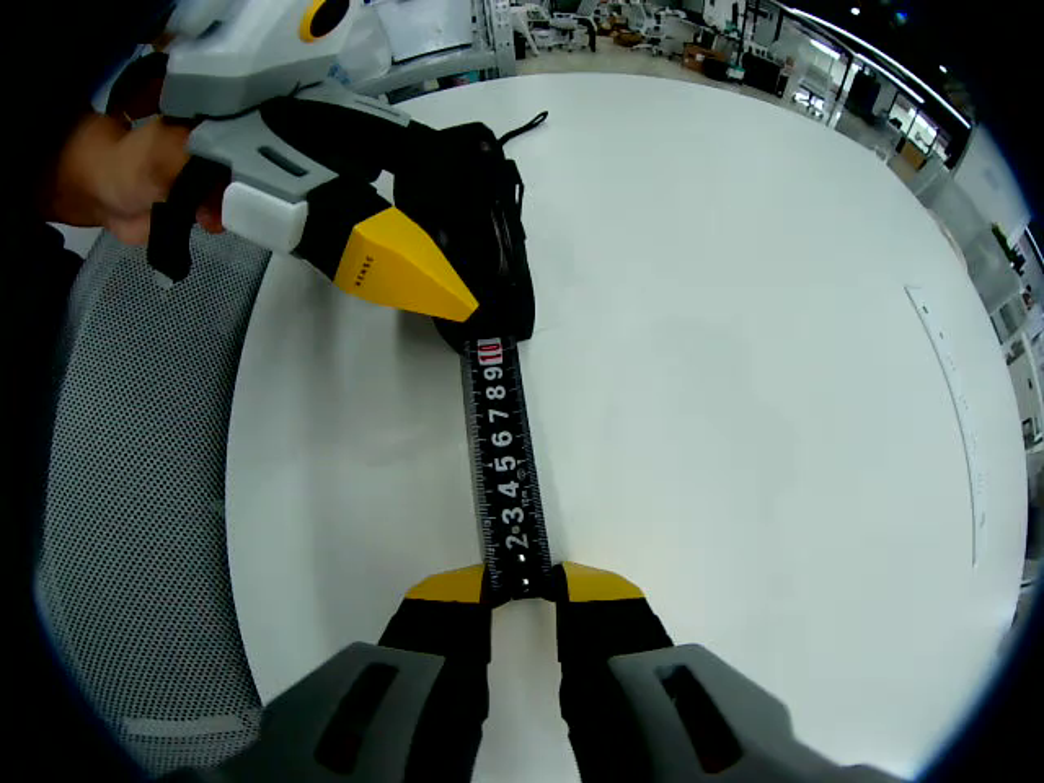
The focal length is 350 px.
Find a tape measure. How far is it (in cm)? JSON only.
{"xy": [516, 553], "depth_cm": 11.3}
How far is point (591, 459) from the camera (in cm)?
13.8
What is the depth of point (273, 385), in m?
0.165
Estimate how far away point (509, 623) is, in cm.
11.6
